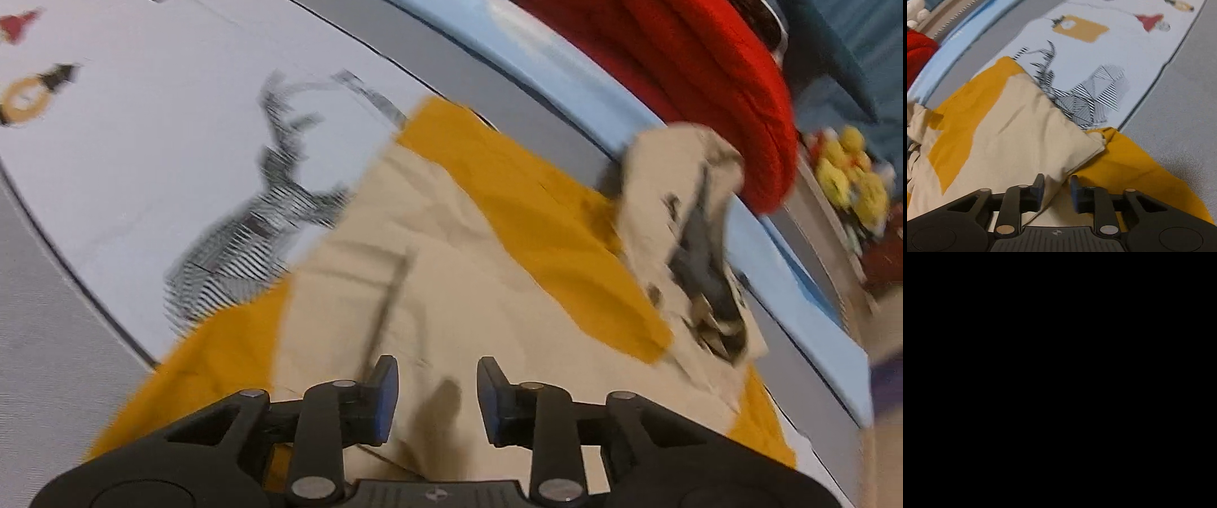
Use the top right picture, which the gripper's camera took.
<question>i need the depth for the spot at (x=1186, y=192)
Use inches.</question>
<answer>5.0 in</answer>
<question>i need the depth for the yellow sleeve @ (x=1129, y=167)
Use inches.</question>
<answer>6.4 in</answer>
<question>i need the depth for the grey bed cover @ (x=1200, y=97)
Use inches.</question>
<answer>7.2 in</answer>
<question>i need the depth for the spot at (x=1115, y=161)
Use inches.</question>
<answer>6.6 in</answer>
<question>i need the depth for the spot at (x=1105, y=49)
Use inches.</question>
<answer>10.6 in</answer>
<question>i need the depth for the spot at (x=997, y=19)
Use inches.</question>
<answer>19.1 in</answer>
